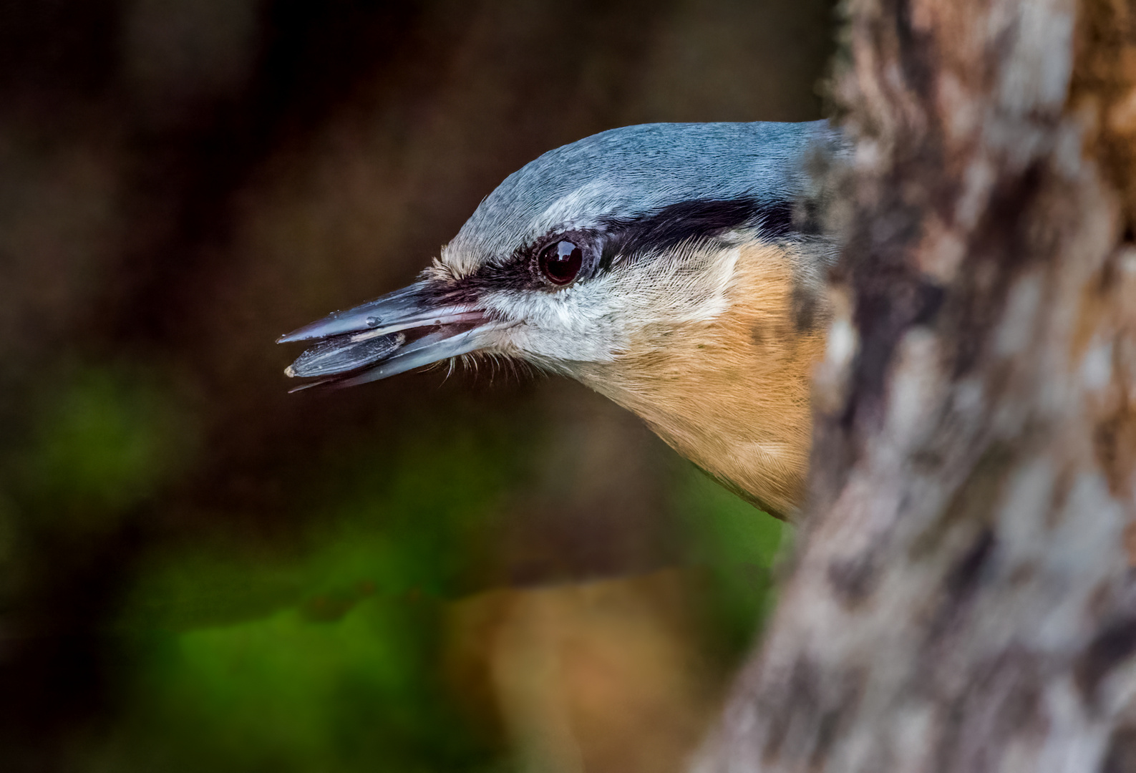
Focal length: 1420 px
How far does the nuthatch lie from the point of view of this shot? Give it in m. Roughly is fine.
Answer:
0.11 m
Find the real distance, not the image one, between the nuthatch at [634, 290] and the spot at [1094, 650]. Give it in m. Roughly is fine.
Answer:
0.05 m
Depth reading at the spot at [818, 580]? Give it in m. Roughly is fine.
Answer:
0.07 m
Camera-to-spot at [560, 318] range? Give it in m. Roughly is fine.
Answer:
0.11 m
is the spot at [396, 344] further away than 0.2 m from cam
Answer yes or no.
Answer:
no
If I'm looking through this camera, how far away is the spot at [1094, 650]? Give it in m. Roughly is fine.
Answer:
0.07 m
